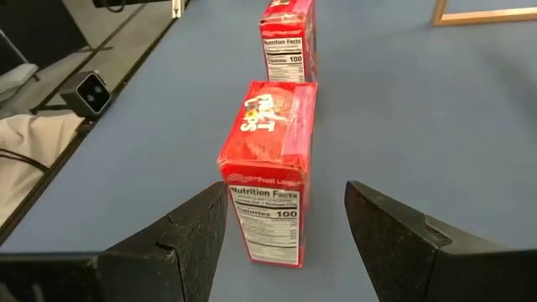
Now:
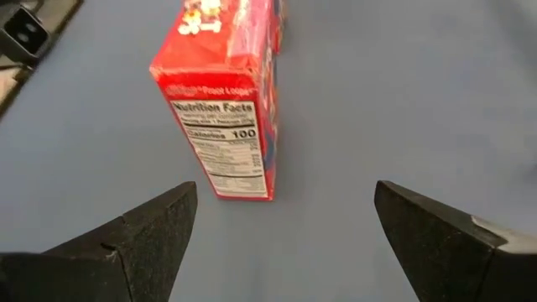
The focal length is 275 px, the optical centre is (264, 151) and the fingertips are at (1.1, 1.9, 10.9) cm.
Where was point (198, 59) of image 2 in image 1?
[255, 154]
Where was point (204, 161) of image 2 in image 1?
[246, 231]
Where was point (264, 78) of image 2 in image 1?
[306, 166]
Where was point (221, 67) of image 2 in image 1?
[275, 163]
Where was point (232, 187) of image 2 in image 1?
[267, 254]
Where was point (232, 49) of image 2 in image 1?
[284, 147]
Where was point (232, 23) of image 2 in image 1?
[283, 124]
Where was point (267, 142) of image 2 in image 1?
[304, 220]
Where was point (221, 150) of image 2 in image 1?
[263, 224]
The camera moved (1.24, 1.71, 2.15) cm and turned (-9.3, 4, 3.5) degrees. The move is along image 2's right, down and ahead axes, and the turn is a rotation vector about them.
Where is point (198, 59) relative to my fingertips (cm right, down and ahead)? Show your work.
In image 1: (255, 154)
Lens distortion: small
Corrected for the turn = (255, 154) rotated by (9.3, -4, -3.5) degrees = (234, 110)
Disparity in y = 110 - 59 = 51 px
Pixels from centre = 110 - 151 = -41 px
Depth = (focal length × move down - pixels from centre × move ahead) / disparity = (275 × 1.71 - (-41) × 2.15) / 51 = (470.25 - (-88.15)) / 51 = 558.4 / 51 = 10.9 cm
Right of the camera = (x - centre x) × depth / focal length = (198 - 264) × 10.9 / 275 = -2.6 cm
Down from the camera = (y - centre y) × depth / focal length = (59 - 151) × 10.9 / 275 = -3.6 cm
Offset = (right, down, depth) - fingertips = (-2.6, -3.6, 10.9) - (1.1, 1.9, 10.9) = (-3.7, -5.5, 0.0) cm
If I closed now, would that point be between the fingertips? no
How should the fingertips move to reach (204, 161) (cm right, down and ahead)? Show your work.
In image 1: (246, 231)
Lens distortion: small
Corrected for the turn = (246, 231) rotated by (9.3, -4, -3.5) degrees = (231, 186)
Disparity in x = 231 - 204 = 27 px
Pixels from centre = 231 - 264 = -33 px
Depth = (focal length × move right - pixels from centre × move ahead) / disparity = (275 × 1.24 - (-33) × 2.15) / 27 = (341 - (-70.95)) / 27 = 411.95 / 27 = 15.3 cm
Right of the camera = (x - centre x) × depth / focal length = (204 - 264) × 15.3 / 275 = -3.3 cm
Down from the camera = (y - centre y) × depth / focal length = (161 - 151) × 15.3 / 275 = 0.6 cm
Offset = (right, down, depth) - fingertips = (-3.3, 0.6, 15.3) - (1.1, 1.9, 10.9) = (-4.4, -1.3, 4.4) cm
If I closed now, would that point be between the fingertips? no
